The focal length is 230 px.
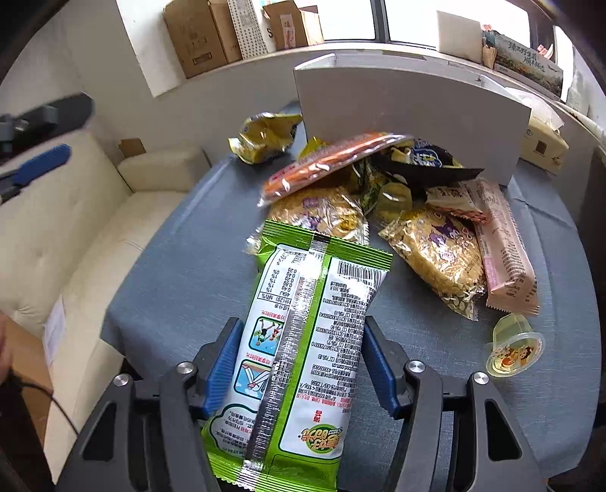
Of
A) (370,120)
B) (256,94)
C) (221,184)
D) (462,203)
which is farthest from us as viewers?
(256,94)

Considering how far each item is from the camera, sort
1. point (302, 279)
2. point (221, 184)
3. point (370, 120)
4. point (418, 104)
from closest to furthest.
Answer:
point (302, 279) < point (418, 104) < point (370, 120) < point (221, 184)

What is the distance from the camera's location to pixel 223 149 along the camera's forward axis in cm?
70.1

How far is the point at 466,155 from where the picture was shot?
203 millimetres

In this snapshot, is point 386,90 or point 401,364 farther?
point 386,90

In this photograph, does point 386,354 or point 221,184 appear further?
point 221,184

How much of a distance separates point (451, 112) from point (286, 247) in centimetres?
23.3

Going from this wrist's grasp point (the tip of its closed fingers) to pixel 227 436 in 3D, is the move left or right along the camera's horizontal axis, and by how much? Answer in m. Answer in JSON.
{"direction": "left", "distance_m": 0.034}

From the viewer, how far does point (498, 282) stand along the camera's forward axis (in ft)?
0.371

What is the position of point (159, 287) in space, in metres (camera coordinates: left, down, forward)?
(0.138, 0.026, 0.201)

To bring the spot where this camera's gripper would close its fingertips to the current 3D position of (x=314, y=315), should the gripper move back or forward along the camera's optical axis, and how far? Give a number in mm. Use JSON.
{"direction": "back", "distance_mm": 21}

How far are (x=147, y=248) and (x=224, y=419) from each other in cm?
23.3

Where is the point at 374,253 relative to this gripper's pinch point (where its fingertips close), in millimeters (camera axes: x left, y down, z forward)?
(-43, -42, 2)

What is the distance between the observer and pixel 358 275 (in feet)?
0.400

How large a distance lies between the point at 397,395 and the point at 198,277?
18.7cm

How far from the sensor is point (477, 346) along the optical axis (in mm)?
120

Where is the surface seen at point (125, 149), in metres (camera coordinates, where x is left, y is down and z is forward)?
(0.919, -0.599, 0.876)

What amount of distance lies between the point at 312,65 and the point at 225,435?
410 millimetres

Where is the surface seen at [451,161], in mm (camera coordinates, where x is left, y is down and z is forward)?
(-146, -96, 173)

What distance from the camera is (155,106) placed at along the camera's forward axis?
0.605 m

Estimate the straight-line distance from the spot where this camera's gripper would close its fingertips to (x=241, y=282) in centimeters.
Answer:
7.8

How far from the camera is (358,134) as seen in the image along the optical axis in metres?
0.247

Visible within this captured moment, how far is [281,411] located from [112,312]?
22.9 cm

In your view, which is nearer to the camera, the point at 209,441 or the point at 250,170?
the point at 209,441

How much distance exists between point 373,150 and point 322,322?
0.152 metres

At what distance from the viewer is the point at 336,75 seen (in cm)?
19.2

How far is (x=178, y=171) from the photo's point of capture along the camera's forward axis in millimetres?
734
